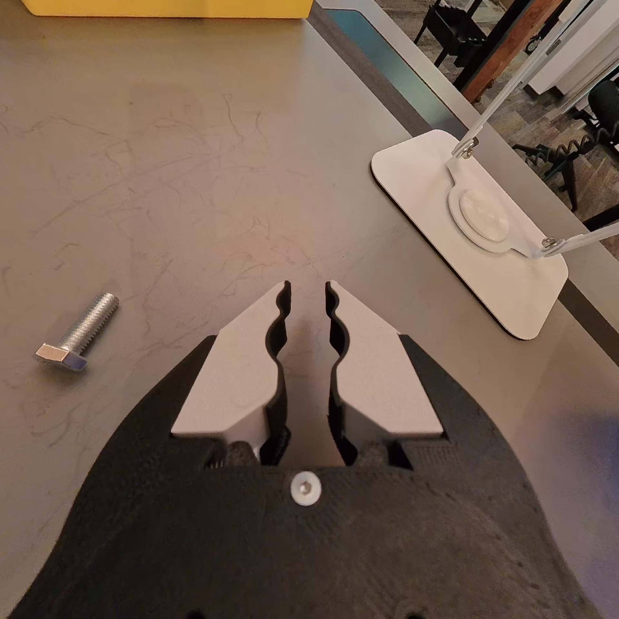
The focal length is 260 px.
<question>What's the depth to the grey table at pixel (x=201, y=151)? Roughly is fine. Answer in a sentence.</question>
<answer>The grey table at pixel (x=201, y=151) has a depth from the camera of 189 mm.</answer>
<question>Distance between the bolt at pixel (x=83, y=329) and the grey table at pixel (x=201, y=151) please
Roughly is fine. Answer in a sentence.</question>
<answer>Between the bolt at pixel (x=83, y=329) and the grey table at pixel (x=201, y=151), the distance is 145 mm.</answer>
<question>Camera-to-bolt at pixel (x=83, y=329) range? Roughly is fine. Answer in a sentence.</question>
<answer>The bolt at pixel (x=83, y=329) is at a depth of 120 mm.</answer>
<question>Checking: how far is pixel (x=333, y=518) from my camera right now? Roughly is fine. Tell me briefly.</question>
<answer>The camera's distance to pixel (x=333, y=518) comes out to 46 mm.</answer>
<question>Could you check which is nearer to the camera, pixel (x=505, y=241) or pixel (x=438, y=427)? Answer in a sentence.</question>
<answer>Of pixel (x=505, y=241) and pixel (x=438, y=427), the shallower in depth is pixel (x=438, y=427).</answer>
